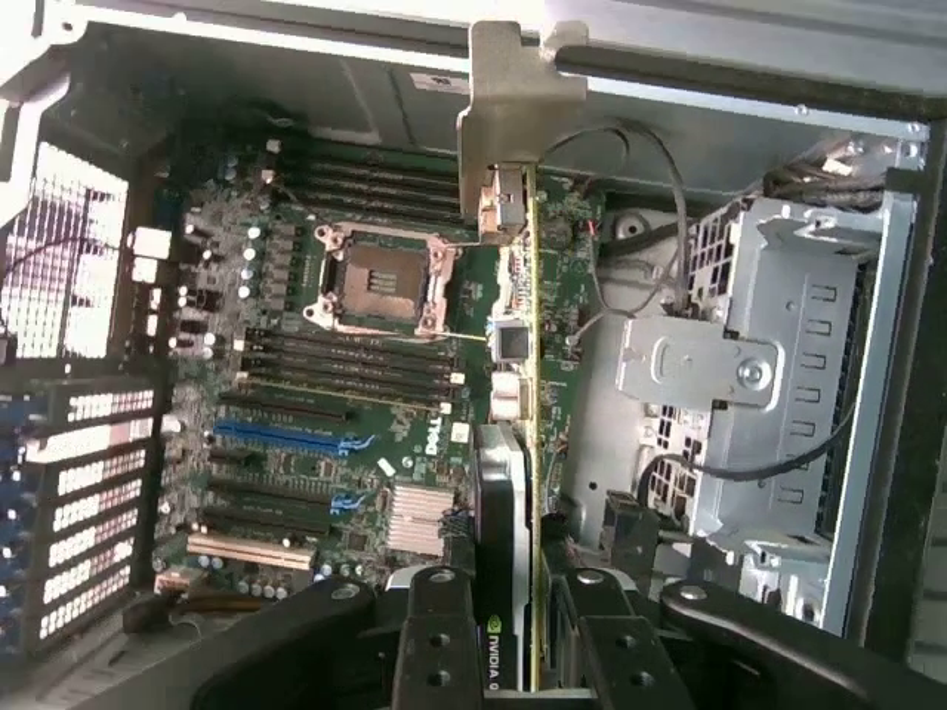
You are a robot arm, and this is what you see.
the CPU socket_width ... 86 millimetres
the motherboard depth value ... 403 millimetres
